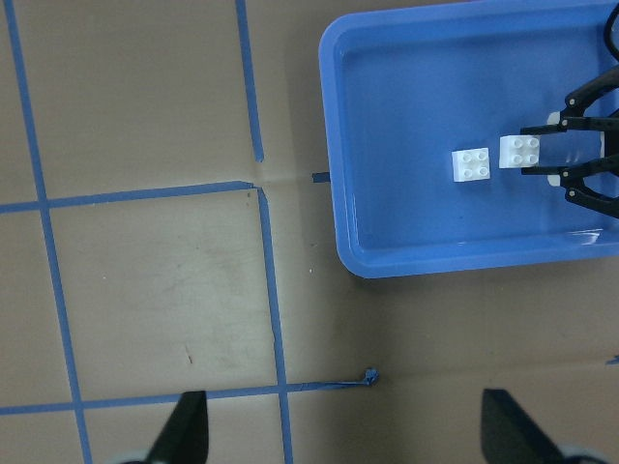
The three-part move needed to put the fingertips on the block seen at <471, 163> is fifteen centimetres to the right, nine centimetres up and thirty-two centimetres forward.
